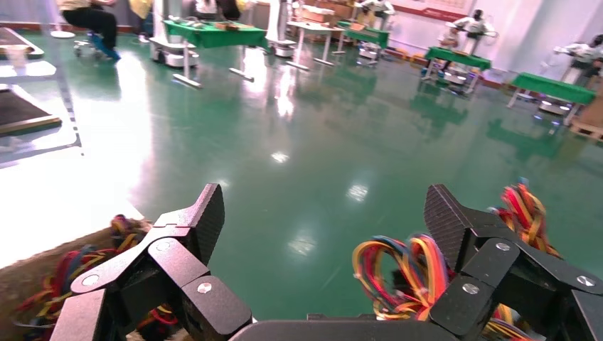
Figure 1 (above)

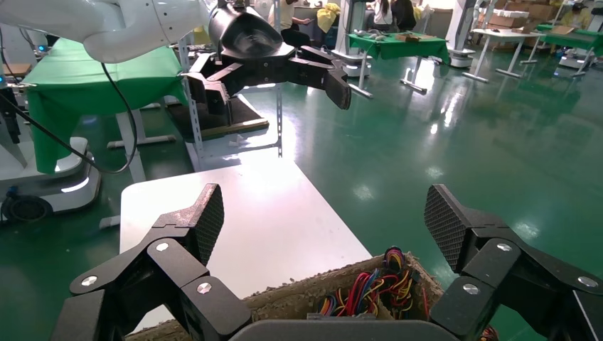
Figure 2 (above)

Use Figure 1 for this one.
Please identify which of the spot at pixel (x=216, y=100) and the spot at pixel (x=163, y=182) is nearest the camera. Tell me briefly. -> The closer one is the spot at pixel (x=163, y=182).
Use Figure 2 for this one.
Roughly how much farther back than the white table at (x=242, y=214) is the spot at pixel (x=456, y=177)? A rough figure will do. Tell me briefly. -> by 1.5 meters
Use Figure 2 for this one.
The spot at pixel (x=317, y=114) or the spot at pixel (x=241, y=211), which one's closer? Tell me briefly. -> Closer: the spot at pixel (x=241, y=211)
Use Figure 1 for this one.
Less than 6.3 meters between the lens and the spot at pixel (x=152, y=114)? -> yes
